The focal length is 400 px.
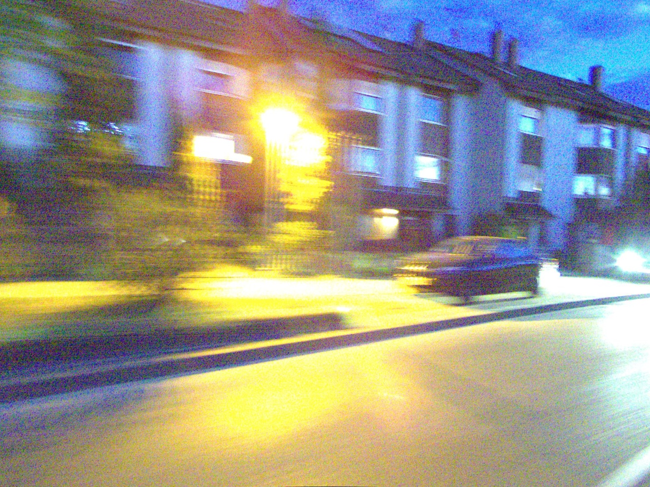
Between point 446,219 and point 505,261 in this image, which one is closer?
point 505,261

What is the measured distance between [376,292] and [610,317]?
4939 millimetres

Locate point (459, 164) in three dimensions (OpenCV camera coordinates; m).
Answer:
(6.79, -3.80, 20.07)

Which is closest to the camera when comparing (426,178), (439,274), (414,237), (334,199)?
(439,274)

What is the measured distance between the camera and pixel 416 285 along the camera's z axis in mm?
8784

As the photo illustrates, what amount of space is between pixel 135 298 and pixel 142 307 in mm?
713

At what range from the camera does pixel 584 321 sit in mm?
7826

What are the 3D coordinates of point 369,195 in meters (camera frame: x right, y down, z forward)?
(1.87, -1.95, 16.75)

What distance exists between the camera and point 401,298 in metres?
8.67

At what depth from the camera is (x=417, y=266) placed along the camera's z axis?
29.1 ft

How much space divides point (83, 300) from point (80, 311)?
979 millimetres

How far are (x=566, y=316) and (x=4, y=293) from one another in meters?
10.1

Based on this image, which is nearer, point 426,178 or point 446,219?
point 426,178

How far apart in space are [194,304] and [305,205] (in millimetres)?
6262

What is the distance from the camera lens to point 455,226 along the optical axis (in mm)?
20277

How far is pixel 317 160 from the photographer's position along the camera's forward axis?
11.2 metres

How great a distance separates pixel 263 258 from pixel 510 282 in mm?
6207

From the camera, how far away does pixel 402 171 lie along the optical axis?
59.1ft

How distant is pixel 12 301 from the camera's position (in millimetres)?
5336

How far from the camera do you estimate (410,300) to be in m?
8.58

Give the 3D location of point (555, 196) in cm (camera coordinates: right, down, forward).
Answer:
(1221, -241, 2104)

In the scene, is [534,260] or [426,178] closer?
[534,260]

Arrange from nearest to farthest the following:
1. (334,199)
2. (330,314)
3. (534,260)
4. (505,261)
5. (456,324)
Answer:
1. (330,314)
2. (456,324)
3. (505,261)
4. (534,260)
5. (334,199)
